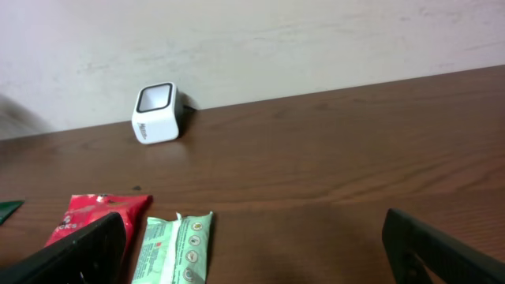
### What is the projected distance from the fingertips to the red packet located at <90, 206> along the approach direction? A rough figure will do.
20 cm

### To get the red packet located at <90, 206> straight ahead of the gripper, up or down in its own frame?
down

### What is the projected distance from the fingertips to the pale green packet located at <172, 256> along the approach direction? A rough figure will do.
11 cm

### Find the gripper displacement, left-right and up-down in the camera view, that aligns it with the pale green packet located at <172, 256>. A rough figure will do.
left: 8 cm / down: 14 cm

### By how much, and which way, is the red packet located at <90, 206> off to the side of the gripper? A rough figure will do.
left: 22 cm

